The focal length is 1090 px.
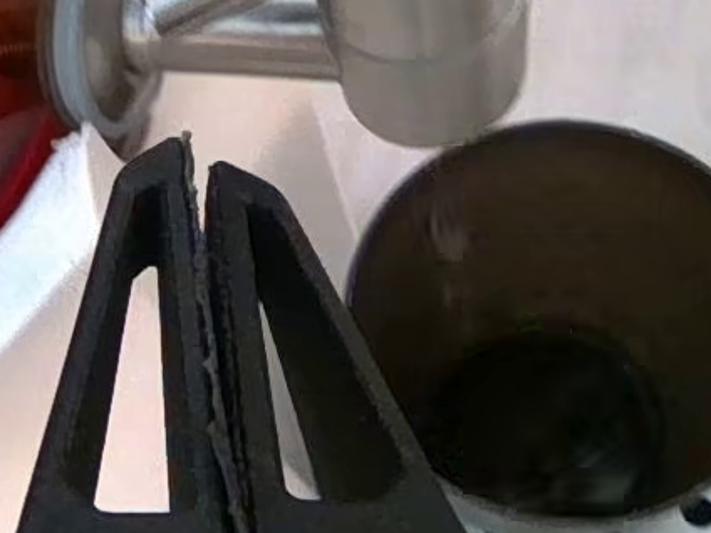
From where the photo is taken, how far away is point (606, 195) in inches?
9.66

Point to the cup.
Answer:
(569, 322)

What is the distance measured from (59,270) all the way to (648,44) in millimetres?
316

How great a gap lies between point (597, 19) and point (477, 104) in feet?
0.957

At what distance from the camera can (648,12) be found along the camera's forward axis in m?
0.419

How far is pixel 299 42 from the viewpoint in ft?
0.458

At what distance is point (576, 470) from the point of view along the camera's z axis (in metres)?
0.309

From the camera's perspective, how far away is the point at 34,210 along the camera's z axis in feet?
0.478

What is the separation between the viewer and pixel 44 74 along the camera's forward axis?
141 mm

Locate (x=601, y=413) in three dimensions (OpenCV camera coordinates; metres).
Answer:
(0.062, 0.038, 0.312)

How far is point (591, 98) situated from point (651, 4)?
44 mm

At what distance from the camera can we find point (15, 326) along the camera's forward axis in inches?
5.46

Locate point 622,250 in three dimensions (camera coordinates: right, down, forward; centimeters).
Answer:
(5.7, -0.4, 26.2)

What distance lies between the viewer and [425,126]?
0.480 ft
